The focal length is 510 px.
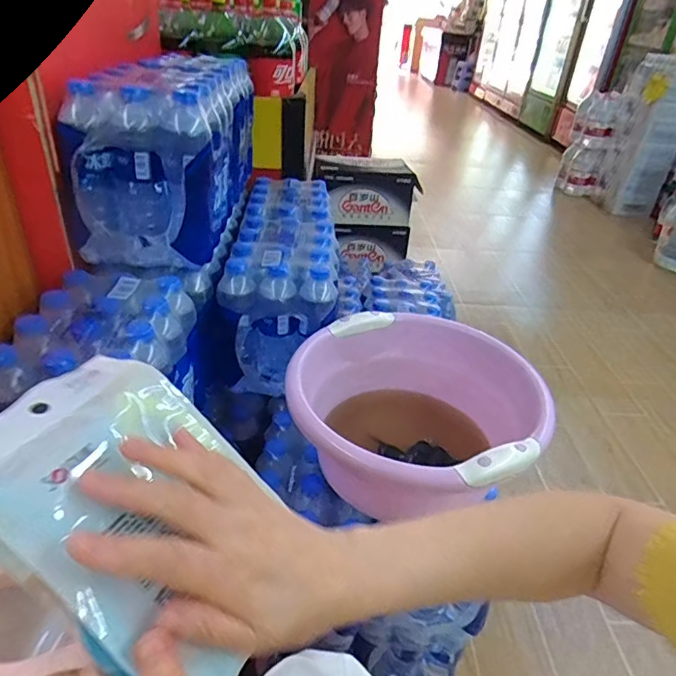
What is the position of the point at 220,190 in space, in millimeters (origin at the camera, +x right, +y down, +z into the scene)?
(-177, -223, 769)

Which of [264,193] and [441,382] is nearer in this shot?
[441,382]

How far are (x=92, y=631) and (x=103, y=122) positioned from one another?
22.83 inches

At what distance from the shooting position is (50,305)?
631 mm

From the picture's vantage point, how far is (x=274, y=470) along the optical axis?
2.509ft

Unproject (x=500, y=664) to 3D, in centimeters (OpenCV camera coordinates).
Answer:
(30.9, 62.0, 97.0)

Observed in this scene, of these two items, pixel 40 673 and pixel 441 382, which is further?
pixel 441 382

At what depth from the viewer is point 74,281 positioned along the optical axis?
0.70 meters

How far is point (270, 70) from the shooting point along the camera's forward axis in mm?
1052

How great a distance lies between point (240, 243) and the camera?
2.709ft

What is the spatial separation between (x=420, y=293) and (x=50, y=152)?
0.83 metres

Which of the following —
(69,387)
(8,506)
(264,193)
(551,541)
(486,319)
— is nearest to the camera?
(8,506)

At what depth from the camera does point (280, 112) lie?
1.10m

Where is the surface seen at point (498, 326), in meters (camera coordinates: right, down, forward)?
(0.662, -0.046, 2.103)

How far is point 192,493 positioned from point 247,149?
897 millimetres

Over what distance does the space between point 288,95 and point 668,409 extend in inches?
60.95

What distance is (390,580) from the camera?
305 mm

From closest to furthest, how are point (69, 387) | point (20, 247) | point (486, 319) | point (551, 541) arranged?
point (69, 387) < point (551, 541) < point (20, 247) < point (486, 319)

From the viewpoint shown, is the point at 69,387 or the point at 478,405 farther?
the point at 478,405

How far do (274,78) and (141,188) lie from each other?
1.792ft

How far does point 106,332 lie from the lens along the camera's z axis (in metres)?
0.59

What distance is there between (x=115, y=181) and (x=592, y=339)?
75.78 inches

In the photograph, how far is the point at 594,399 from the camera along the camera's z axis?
172.0 centimetres
